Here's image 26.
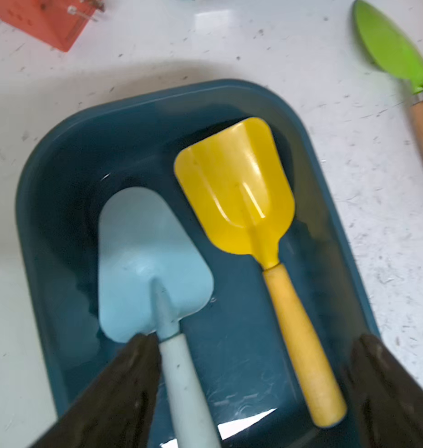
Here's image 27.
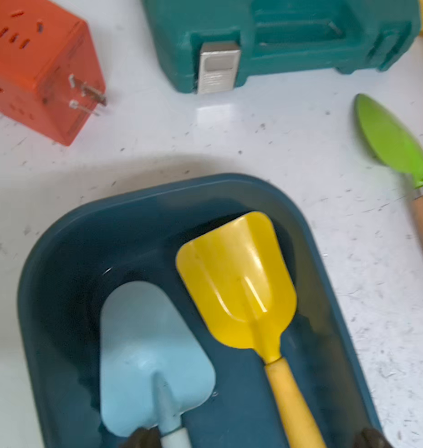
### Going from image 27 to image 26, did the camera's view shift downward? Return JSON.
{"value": "yes"}

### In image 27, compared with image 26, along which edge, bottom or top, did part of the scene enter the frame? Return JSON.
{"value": "top"}

